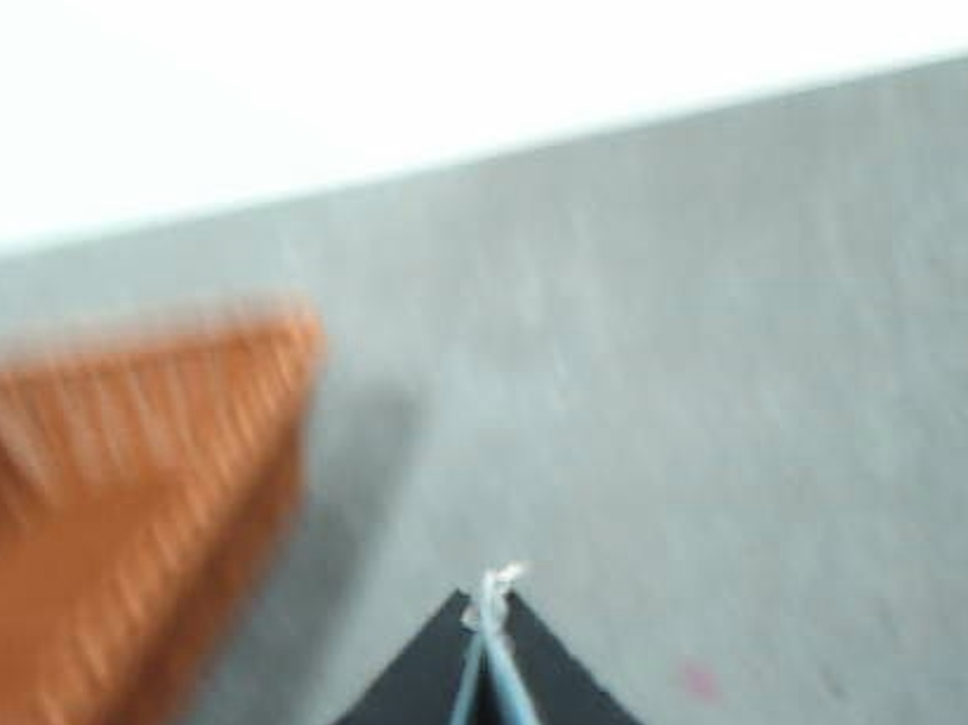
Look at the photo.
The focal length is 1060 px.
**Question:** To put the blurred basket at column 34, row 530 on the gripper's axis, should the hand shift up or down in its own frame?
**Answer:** down

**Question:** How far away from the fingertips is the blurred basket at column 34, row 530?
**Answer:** 394mm

